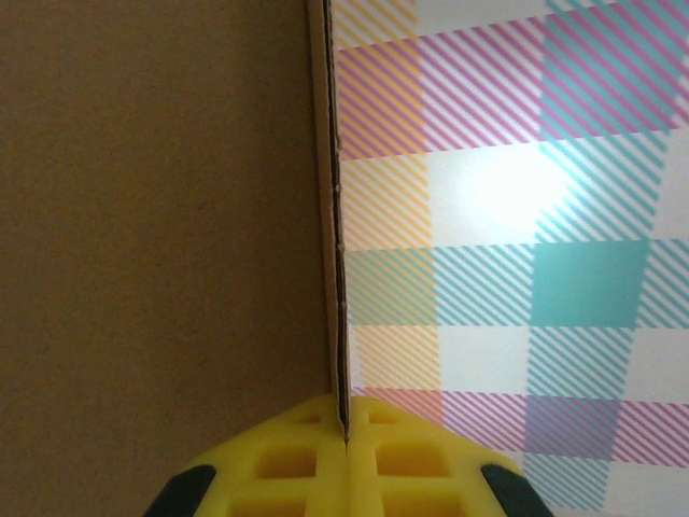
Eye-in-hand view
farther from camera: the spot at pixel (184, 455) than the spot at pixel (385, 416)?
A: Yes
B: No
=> A
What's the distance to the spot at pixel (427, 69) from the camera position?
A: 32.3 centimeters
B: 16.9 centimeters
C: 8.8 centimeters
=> A
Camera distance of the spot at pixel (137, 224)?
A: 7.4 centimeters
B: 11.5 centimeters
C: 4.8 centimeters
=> B
